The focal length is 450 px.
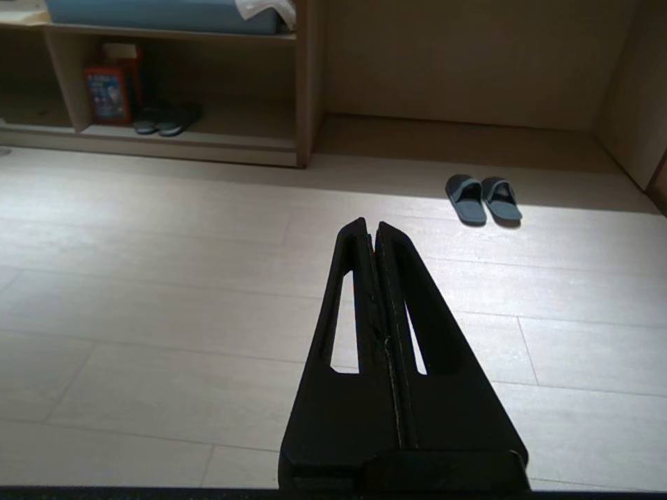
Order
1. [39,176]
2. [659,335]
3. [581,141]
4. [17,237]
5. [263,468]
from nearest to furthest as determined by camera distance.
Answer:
1. [263,468]
2. [659,335]
3. [17,237]
4. [39,176]
5. [581,141]

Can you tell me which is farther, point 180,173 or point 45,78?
point 45,78

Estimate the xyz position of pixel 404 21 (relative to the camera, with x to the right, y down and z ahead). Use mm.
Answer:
(283, -902, 1762)

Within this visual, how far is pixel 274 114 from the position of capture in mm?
1789

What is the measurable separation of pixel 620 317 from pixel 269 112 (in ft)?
4.581

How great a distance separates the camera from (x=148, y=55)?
1874 millimetres

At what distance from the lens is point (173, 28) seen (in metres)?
1.381

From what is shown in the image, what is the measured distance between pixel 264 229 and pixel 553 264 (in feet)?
2.669

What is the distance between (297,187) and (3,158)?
3.447 ft

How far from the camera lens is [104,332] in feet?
3.204

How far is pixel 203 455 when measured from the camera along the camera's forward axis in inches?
30.17

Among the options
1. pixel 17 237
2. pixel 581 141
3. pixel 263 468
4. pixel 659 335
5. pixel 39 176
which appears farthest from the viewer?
pixel 581 141

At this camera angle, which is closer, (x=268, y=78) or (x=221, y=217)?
(x=221, y=217)

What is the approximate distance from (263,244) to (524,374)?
2.390 ft

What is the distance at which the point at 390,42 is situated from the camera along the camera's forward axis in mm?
1813

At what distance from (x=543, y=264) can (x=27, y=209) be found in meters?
1.502

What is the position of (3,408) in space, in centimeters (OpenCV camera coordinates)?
(-60.5, 29.2, 82.1)

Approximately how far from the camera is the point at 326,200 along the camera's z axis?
1.441 meters

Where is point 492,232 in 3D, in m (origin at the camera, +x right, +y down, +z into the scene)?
(0.474, -0.051, 1.329)

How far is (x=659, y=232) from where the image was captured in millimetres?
1352

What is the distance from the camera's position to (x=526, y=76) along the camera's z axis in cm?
182.8

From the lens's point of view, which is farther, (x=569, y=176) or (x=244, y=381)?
(x=569, y=176)

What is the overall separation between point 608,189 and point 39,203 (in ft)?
6.130
